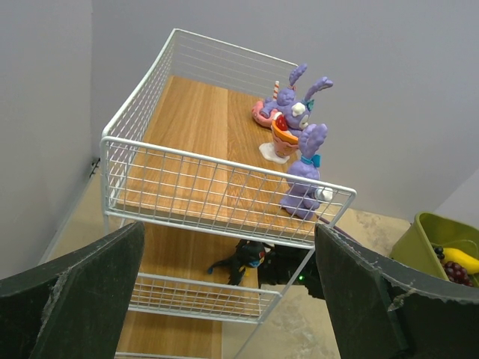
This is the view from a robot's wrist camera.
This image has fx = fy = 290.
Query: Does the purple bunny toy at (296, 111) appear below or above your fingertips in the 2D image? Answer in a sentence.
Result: In the 2D image, the purple bunny toy at (296, 111) is above the fingertips.
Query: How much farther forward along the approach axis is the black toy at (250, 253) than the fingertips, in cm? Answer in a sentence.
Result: The black toy at (250, 253) lies ahead of the gripper tips, along the gripper axis, by 10.6 cm.
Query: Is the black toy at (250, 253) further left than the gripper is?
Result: no
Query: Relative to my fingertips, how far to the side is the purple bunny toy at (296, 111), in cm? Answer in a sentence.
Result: The lateral offset of the purple bunny toy at (296, 111) from the gripper fingertips is 6.5 cm right.
